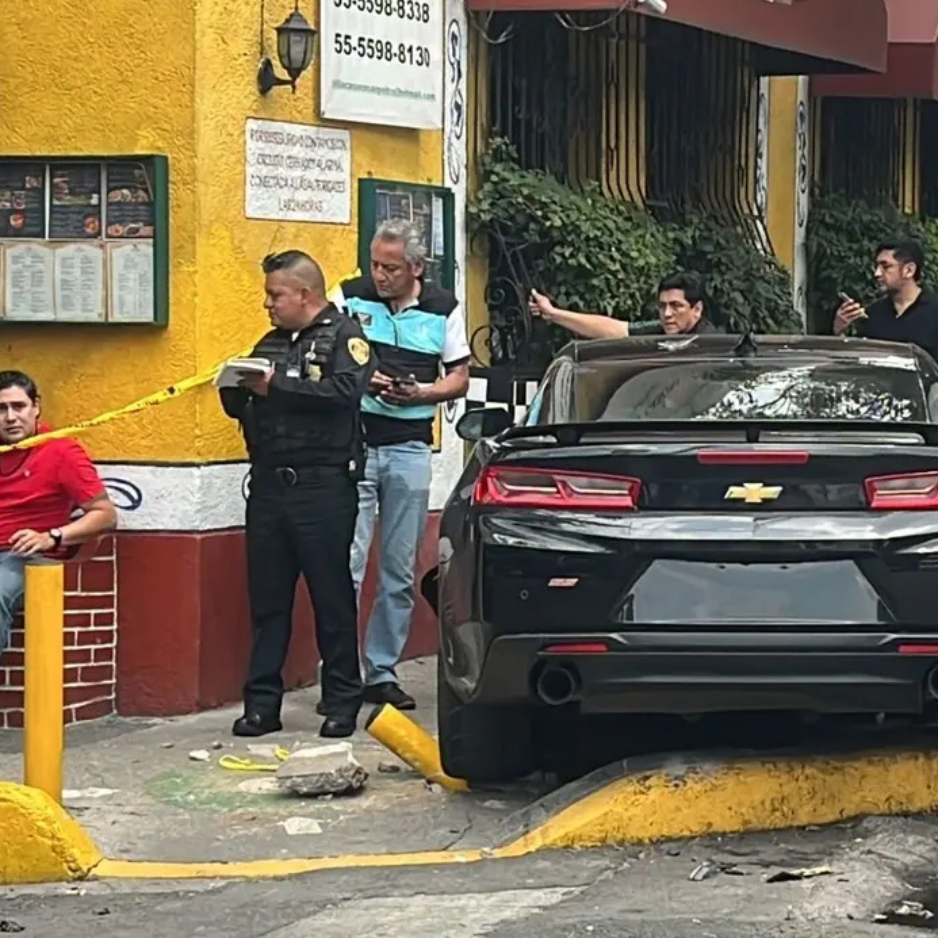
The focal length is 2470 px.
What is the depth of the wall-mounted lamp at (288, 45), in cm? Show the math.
Endpoints: (298, 8), (261, 95)
Real size ~ 36.5 cm
Size in pixels = sqrt((298 - 261)**2 + (95 - 8)**2) = 95 px
Depth = focal length * real size / size in pixels = 2470 * 36.5 / 95 = 949.0 cm
